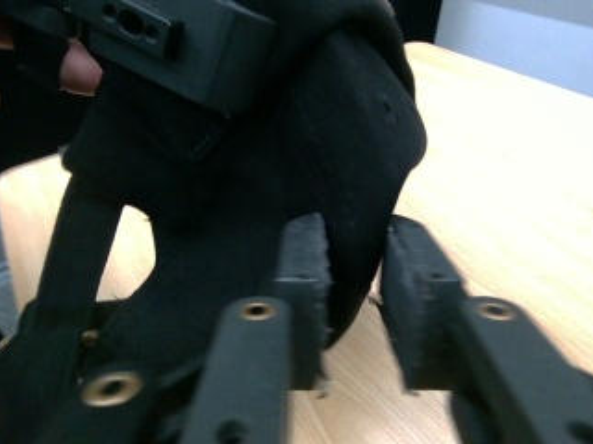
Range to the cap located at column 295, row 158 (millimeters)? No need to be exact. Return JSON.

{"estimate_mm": 123}

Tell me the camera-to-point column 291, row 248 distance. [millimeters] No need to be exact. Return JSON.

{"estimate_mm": 88}

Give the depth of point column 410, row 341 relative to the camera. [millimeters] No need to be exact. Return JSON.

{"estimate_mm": 80}

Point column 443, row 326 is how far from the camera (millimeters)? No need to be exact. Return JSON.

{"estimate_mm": 75}

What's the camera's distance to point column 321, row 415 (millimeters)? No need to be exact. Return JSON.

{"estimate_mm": 210}

